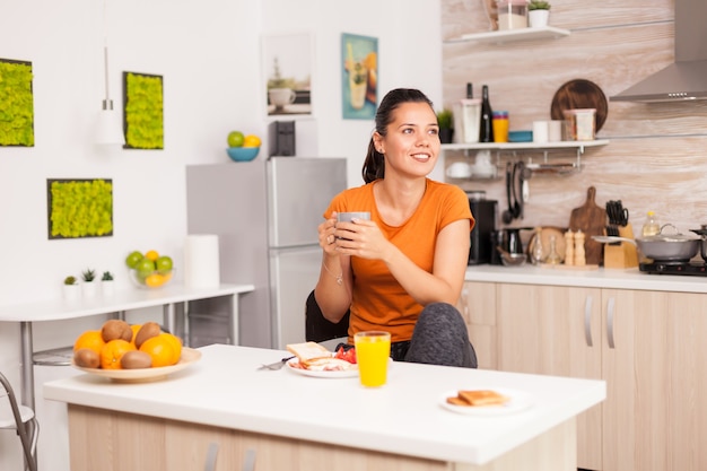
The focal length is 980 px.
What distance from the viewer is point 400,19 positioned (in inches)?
205

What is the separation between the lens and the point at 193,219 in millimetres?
4859

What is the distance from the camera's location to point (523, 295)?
13.9ft

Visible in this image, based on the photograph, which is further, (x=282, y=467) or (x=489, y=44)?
(x=489, y=44)

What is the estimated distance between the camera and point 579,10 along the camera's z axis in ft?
15.1

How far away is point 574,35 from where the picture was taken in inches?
182

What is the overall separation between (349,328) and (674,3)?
7.54ft

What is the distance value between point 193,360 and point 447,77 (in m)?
3.19

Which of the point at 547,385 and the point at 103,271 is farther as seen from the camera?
the point at 103,271

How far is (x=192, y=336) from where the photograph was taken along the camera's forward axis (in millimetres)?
4859

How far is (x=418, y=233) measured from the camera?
9.48 ft

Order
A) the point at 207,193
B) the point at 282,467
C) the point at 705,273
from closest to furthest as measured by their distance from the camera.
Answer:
the point at 282,467
the point at 705,273
the point at 207,193

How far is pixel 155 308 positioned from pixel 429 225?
7.40ft

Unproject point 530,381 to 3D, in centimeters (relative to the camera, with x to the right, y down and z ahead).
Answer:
(37, 30, 204)

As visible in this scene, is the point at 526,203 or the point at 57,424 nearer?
the point at 57,424

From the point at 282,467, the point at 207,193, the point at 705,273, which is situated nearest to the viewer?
the point at 282,467

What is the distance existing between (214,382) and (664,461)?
2.41 m

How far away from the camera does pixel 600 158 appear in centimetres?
457

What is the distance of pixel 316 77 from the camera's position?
498 centimetres

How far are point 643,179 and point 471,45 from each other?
44.4 inches

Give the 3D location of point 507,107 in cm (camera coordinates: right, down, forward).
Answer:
(76, -63, 488)

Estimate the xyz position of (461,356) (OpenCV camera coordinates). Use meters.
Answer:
(0.26, 0.29, 2.35)

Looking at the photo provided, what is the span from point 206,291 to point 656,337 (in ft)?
6.35
